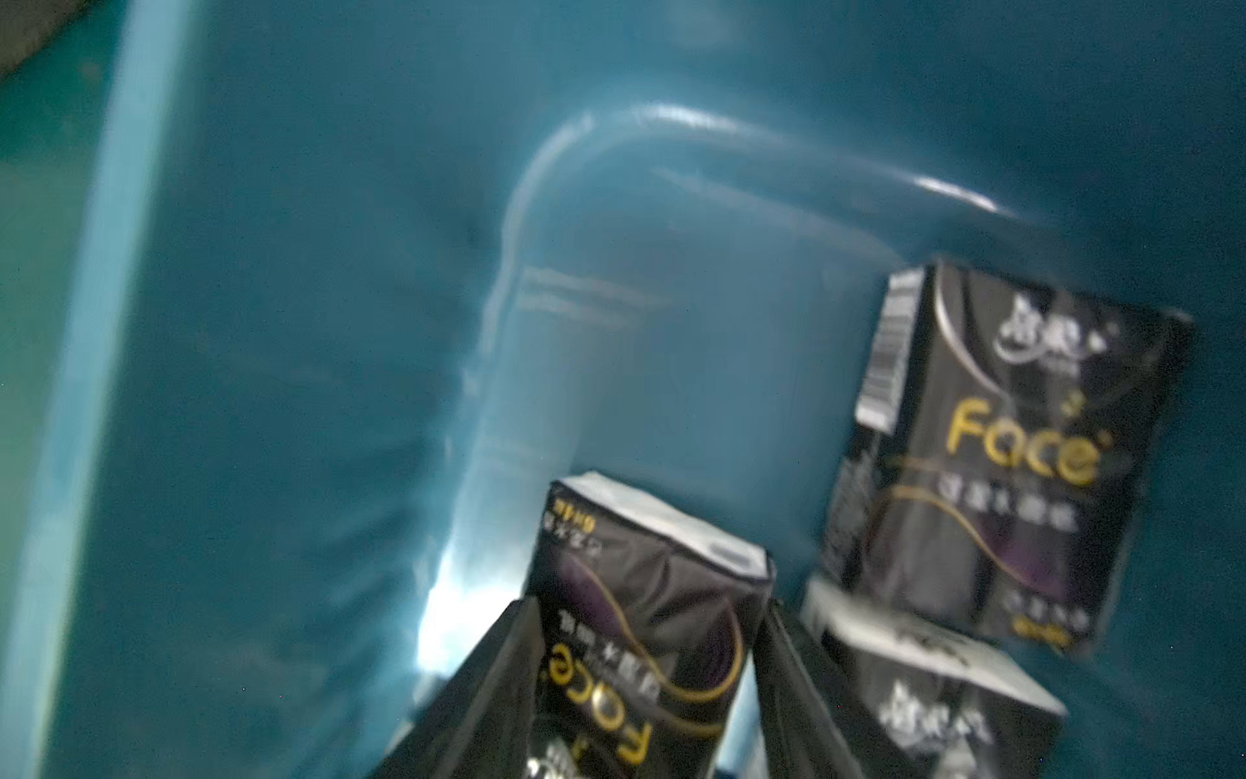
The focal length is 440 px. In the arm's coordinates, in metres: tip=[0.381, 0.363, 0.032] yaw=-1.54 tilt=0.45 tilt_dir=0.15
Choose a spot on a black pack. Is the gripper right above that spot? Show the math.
Black pack: at (1019, 382)
Going straight down, the gripper lands at: (631, 633)
Offset right in the picture ≈ 0.075 m
Offset up in the picture ≈ 0.052 m
Picture right, in the arm's axes = (cos(yaw), sin(yaw)) = (cos(-1.54), sin(-1.54)) = (0.031, -1.000)
Picture up, in the arm's axes = (-sin(yaw), cos(yaw)) = (1.000, 0.031)
Move = offset right × picture right + offset up × picture up = 0.075 × (0.031, -1.000) + 0.052 × (1.000, 0.031) = (0.054, -0.073) m
Goal = tip + move = (0.381, 0.363) + (0.054, -0.073) = (0.435, 0.290) m
Distance to move = √(0.054² + (-0.073)²) = 0.091 m
Lined up (within 0.02 m)? 0.091 ≥ 0.02, so no
